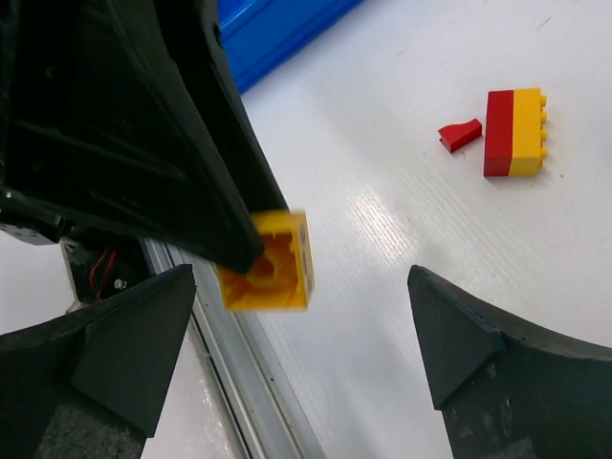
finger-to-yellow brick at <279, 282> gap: 0.6 inches.
